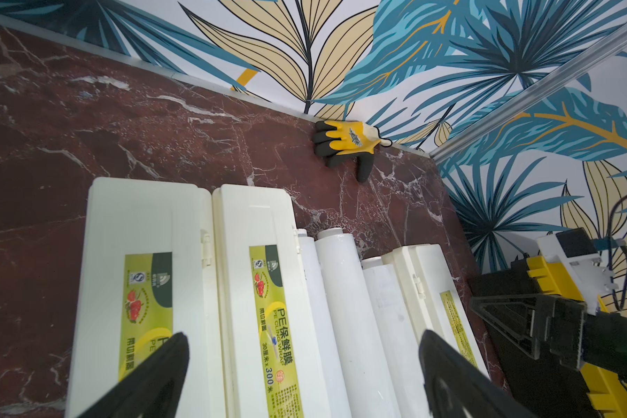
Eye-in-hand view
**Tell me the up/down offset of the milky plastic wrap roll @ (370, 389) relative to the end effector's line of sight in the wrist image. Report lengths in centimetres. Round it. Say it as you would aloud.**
Down by twenty-one centimetres.

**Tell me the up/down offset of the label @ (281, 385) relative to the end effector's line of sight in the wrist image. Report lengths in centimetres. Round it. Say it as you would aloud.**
Down by twelve centimetres.

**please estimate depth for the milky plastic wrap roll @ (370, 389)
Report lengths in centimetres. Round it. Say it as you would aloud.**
Twenty-seven centimetres.

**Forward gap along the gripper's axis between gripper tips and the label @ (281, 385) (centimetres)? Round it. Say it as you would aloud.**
Five centimetres.

